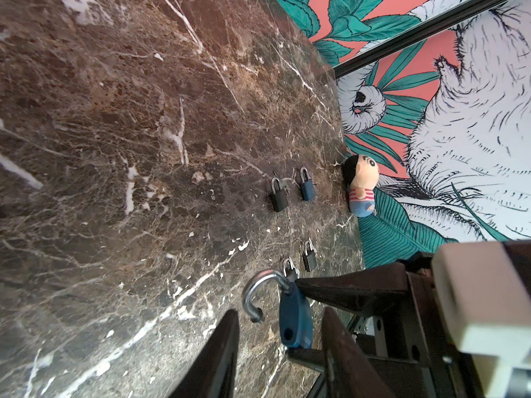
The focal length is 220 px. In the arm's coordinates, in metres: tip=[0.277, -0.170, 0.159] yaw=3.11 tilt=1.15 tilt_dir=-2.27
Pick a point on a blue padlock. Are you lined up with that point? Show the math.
Blue padlock: at (295, 318)
Spot straight below the gripper: (120, 301)
Gap right in the image ≈ 0.057 m
Gap up in the image ≈ -0.008 m
Image right, in the arm's axes = (cos(yaw), sin(yaw)) = (cos(3.11), sin(3.11)) = (-1.000, 0.032)
Image up, in the arm's axes = (-sin(yaw), cos(yaw)) = (-0.032, -1.000)
Move = gap right * image right + gap up * image up = 0.057 * (-1.000, 0.032) + (-0.008) * (-0.032, -1.000) = (-0.057, 0.010) m
New position = tip + move = (0.277, -0.170) + (-0.057, 0.010) = (0.220, -0.160) m
Length of the move = sqrt((-0.057)^2 + 0.010^2) = 0.058 m
Lined up (within 0.02 m)? 0.058 >= 0.02, so no
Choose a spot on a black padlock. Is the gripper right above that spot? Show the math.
Black padlock: at (309, 254)
Spot straight below the gripper: (120, 301)
Gap right in the image ≈ 0.303 m
Gap up in the image ≈ 0.052 m
Image right, in the arm's axes = (cos(yaw), sin(yaw)) = (cos(3.11), sin(3.11)) = (-1.000, 0.032)
Image up, in the arm's axes = (-sin(yaw), cos(yaw)) = (-0.032, -1.000)
Move = gap right * image right + gap up * image up = 0.303 * (-1.000, 0.032) + 0.052 * (-0.032, -1.000) = (-0.305, -0.042) m
New position = tip + move = (0.277, -0.170) + (-0.305, -0.042) = (-0.028, -0.212) m
Length of the move = sqrt((-0.305)^2 + (-0.042)^2) = 0.308 m
Lined up (within 0.02 m)? 0.308 >= 0.02, so no
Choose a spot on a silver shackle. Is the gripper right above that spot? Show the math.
Silver shackle: at (284, 286)
Spot straight below the gripper: (120, 301)
Gap right in the image ≈ 0.054 m
Gap up in the image ≈ 0.011 m
Image right, in the arm's axes = (cos(yaw), sin(yaw)) = (cos(3.11), sin(3.11)) = (-1.000, 0.032)
Image up, in the arm's axes = (-sin(yaw), cos(yaw)) = (-0.032, -1.000)
Move = gap right * image right + gap up * image up = 0.054 * (-1.000, 0.032) + 0.011 * (-0.032, -1.000) = (-0.054, -0.009) m
New position = tip + move = (0.277, -0.170) + (-0.054, -0.009) = (0.223, -0.179) m
Length of the move = sqrt((-0.054)^2 + (-0.009)^2) = 0.055 m
Lined up (within 0.02 m)? 0.055 >= 0.02, so no
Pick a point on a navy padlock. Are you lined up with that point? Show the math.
Navy padlock: at (309, 195)
Spot straight below the gripper: (120, 301)
Gap right in the image ≈ 0.297 m
Gap up in the image ≈ 0.158 m
Image right, in the arm's axes = (cos(yaw), sin(yaw)) = (cos(3.11), sin(3.11)) = (-1.000, 0.032)
Image up, in the arm's axes = (-sin(yaw), cos(yaw)) = (-0.032, -1.000)
Move = gap right * image right + gap up * image up = 0.297 * (-1.000, 0.032) + 0.158 * (-0.032, -1.000) = (-0.302, -0.148) m
New position = tip + move = (0.277, -0.170) + (-0.302, -0.148) = (-0.025, -0.318) m
Length of the move = sqrt((-0.302)^2 + (-0.148)^2) = 0.336 m
Lined up (within 0.02 m)? 0.336 >= 0.02, so no
